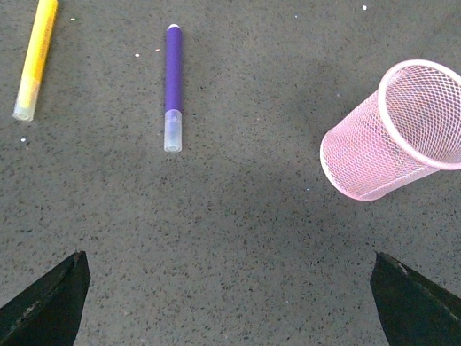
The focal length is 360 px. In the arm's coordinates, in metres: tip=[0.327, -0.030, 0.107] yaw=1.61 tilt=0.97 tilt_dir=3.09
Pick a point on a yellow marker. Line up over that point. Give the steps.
Yellow marker: at (38, 47)
Spot straight below the gripper: (167, 323)
Error right in the picture ≈ -0.128 m
Error up in the picture ≈ 0.218 m
Picture right, in the arm's axes = (cos(yaw), sin(yaw)) = (cos(1.61), sin(1.61)) = (-0.039, 0.999)
Picture up, in the arm's axes = (-sin(yaw), cos(yaw)) = (-0.999, -0.039)
Move = error right × picture right + error up × picture up = -0.128 × (-0.039, 0.999) + 0.218 × (-0.999, -0.039) = (-0.213, -0.136) m
Target = tip + move = (0.327, -0.030) + (-0.213, -0.136) = (0.114, -0.166) m
Distance to move = √((-0.213)² + (-0.136)²) = 0.253 m
Lined up to begin with (within 0.02 m)? 0.253 ≥ 0.02, so no
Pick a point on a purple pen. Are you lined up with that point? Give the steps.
Purple pen: at (172, 131)
Spot straight below the gripper: (167, 323)
Error right in the picture ≈ -0.006 m
Error up in the picture ≈ 0.151 m
Picture right, in the arm's axes = (cos(yaw), sin(yaw)) = (cos(1.61), sin(1.61)) = (-0.039, 0.999)
Picture up, in the arm's axes = (-sin(yaw), cos(yaw)) = (-0.999, -0.039)
Move = error right × picture right + error up × picture up = -0.006 × (-0.039, 0.999) + 0.151 × (-0.999, -0.039) = (-0.151, -0.012) m
Target = tip + move = (0.327, -0.030) + (-0.151, -0.012) = (0.176, -0.042) m
Distance to move = √((-0.151)² + (-0.012)²) = 0.151 m
Lined up (within 0.02 m)? 0.151 ≥ 0.02, so no
